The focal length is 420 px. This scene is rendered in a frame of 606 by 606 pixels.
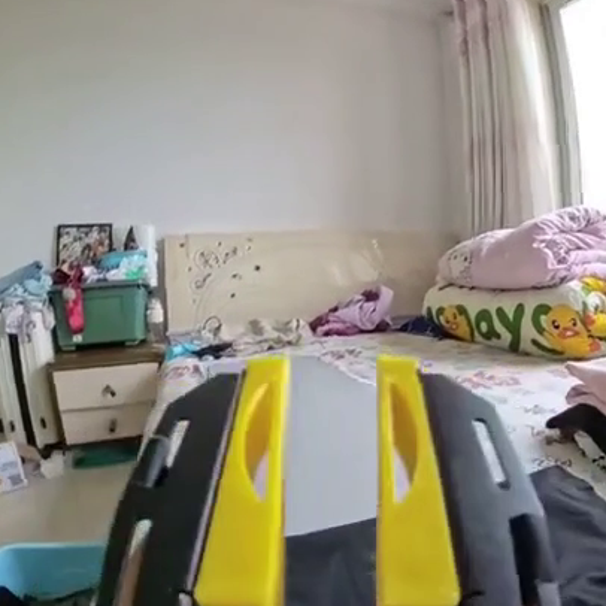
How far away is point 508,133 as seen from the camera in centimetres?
218.0

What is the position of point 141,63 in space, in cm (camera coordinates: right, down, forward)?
(-102.1, -151.2, 232.1)

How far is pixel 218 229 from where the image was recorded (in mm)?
2476

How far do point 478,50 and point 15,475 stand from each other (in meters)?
3.422

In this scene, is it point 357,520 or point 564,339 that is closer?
point 357,520

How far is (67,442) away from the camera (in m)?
1.780

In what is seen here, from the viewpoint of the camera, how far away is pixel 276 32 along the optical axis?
2.530 m

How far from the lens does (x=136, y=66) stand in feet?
7.595

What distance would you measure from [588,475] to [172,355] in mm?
1694

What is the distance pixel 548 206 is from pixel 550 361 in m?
1.041

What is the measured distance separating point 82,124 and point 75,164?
25.4 cm

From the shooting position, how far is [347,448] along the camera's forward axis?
0.822 meters

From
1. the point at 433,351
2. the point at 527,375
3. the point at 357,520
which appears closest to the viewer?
the point at 357,520

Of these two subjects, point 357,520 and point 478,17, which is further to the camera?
point 478,17

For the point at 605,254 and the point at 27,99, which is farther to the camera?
the point at 27,99

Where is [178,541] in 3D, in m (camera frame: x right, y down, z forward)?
(-0.023, 0.042, 0.066)

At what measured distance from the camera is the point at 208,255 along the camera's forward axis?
7.946 ft

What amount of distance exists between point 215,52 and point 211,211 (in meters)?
1.067

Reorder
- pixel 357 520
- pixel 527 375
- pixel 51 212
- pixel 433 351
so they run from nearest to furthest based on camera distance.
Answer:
1. pixel 357 520
2. pixel 527 375
3. pixel 433 351
4. pixel 51 212

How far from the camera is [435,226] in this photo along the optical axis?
2825 millimetres

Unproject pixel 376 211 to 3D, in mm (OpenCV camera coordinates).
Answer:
(479, -609, 2708)

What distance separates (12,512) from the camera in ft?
4.478

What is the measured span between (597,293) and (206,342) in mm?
1752
